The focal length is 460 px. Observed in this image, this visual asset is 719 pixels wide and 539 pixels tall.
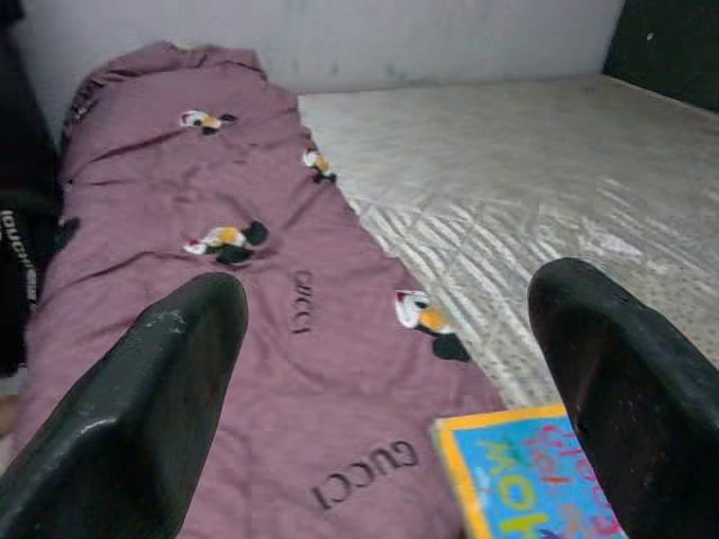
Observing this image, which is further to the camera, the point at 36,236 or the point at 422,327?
the point at 36,236

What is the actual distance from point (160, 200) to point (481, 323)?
1.800ft

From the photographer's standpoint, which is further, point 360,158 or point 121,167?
point 360,158

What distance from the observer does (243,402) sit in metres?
0.444

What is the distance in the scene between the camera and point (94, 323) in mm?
535

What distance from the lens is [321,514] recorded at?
1.114 ft

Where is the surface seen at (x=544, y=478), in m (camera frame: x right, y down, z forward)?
(0.160, 0.184, 0.403)

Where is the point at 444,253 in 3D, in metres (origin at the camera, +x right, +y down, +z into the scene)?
(0.126, -0.026, 0.710)

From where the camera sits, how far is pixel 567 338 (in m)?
0.085

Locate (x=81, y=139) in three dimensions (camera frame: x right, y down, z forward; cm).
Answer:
(-56.0, -26.0, 91.0)

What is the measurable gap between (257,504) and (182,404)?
1.059 ft

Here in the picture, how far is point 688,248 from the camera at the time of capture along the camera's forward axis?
0.750 metres

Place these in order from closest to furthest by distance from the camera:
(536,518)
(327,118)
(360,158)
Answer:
(536,518)
(360,158)
(327,118)

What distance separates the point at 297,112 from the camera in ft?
3.556

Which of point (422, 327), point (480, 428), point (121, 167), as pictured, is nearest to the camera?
point (480, 428)

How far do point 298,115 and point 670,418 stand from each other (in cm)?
110.6

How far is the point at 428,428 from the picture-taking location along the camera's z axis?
1.391ft

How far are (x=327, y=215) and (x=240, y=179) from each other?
19.0 cm

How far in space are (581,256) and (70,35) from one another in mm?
1174

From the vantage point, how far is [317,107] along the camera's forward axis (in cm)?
121.7

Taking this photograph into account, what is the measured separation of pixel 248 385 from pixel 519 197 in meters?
0.626

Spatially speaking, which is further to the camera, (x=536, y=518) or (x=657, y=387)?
(x=536, y=518)

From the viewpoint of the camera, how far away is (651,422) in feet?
0.209
